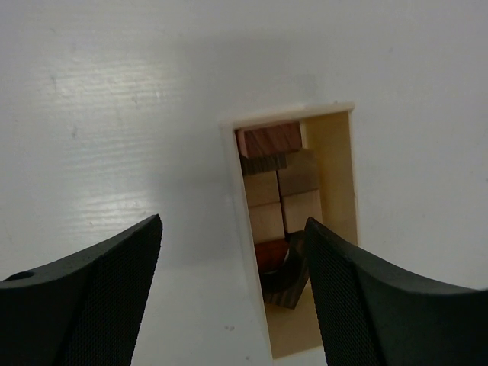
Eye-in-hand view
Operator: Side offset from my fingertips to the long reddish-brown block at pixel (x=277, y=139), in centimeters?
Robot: 2.3 cm right
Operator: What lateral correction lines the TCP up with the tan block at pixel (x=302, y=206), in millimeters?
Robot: 51 mm right
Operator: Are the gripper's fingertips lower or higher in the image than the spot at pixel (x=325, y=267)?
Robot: Higher
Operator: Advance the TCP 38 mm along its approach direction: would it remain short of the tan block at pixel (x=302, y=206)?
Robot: Yes
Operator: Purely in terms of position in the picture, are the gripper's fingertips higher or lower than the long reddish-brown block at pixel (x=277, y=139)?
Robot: Lower
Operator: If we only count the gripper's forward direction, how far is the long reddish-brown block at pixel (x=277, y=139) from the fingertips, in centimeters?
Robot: 3.5 cm
